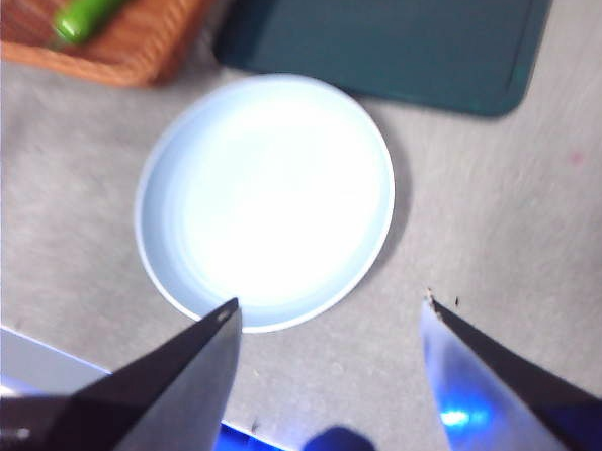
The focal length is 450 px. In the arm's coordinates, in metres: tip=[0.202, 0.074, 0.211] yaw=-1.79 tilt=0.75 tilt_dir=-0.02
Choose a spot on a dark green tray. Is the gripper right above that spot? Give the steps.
Dark green tray: at (405, 36)
Where the gripper would land: (383, 368)
Error right in the image ~ 0.028 m
Error up in the image ~ 0.258 m
Image right, in the arm's axes = (cos(yaw), sin(yaw)) = (cos(-1.79), sin(-1.79)) = (-0.217, -0.976)
Image up, in the arm's axes = (-sin(yaw), cos(yaw)) = (0.976, -0.217)
Move = error right * image right + error up * image up = 0.028 * (-0.217, -0.976) + 0.258 * (0.976, -0.217) = (0.246, -0.083) m
Goal = tip + move = (0.202, 0.074) + (0.246, -0.083) = (0.448, -0.009) m
Length of the move = sqrt(0.246**2 + (-0.083)**2) = 0.260 m
Lined up (within 0.02 m)? 0.260 >= 0.02, so no
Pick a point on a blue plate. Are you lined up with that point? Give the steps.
Blue plate: at (265, 197)
Where the gripper would land: (383, 368)
Error right in the image ~ -0.088 m
Error up in the image ~ 0.130 m
Image right, in the arm's axes = (cos(yaw), sin(yaw)) = (cos(-1.79), sin(-1.79)) = (-0.217, -0.976)
Image up, in the arm's axes = (-sin(yaw), cos(yaw)) = (0.976, -0.217)
Move = error right * image right + error up * image up = -0.088 * (-0.217, -0.976) + 0.130 * (0.976, -0.217) = (0.146, 0.058) m
Goal = tip + move = (0.202, 0.074) + (0.146, 0.058) = (0.348, 0.132) m
Length of the move = sqrt(0.146**2 + 0.058**2) = 0.157 m
Lined up (within 0.02 m)? 0.157 >= 0.02, so no
